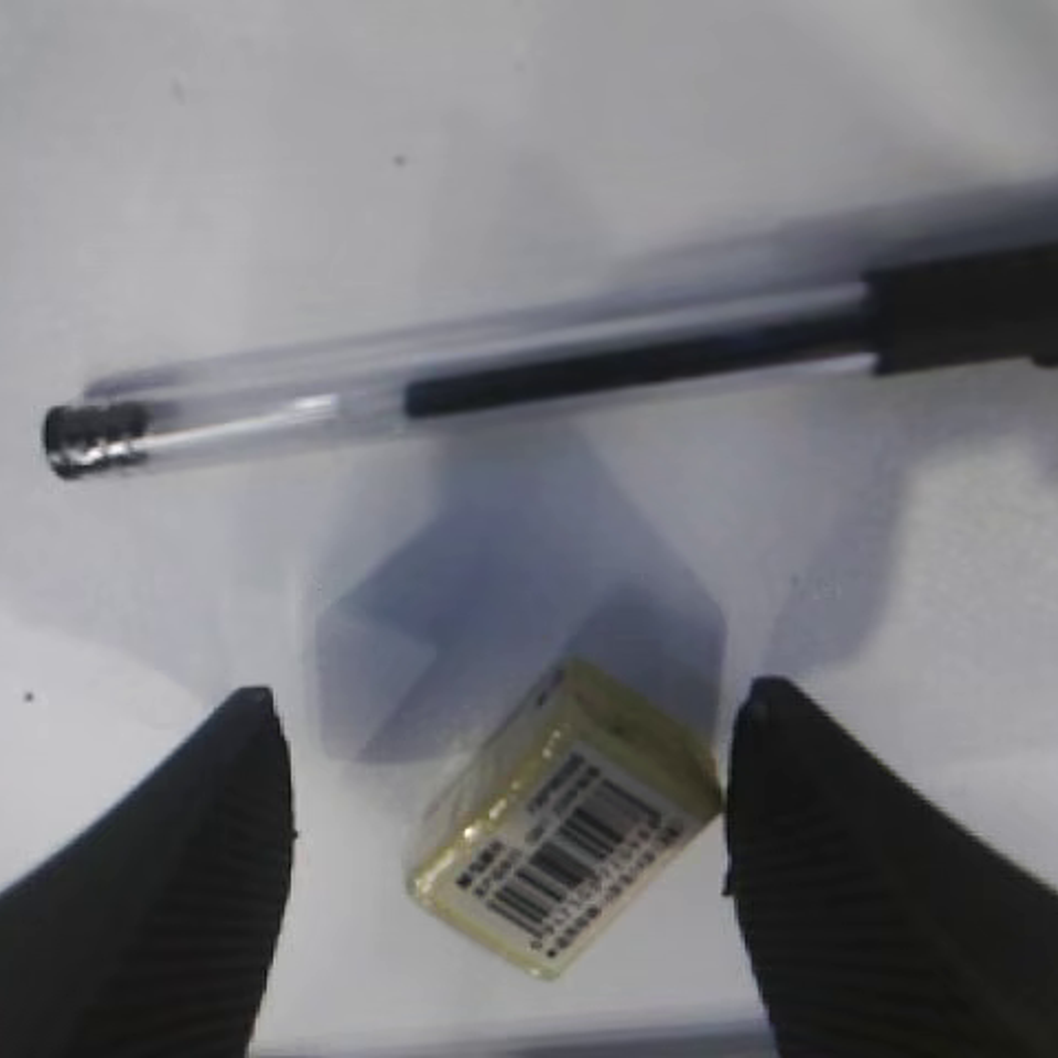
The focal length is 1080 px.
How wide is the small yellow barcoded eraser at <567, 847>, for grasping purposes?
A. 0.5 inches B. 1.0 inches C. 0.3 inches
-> B.
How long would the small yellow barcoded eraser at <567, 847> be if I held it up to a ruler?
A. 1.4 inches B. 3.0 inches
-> A.
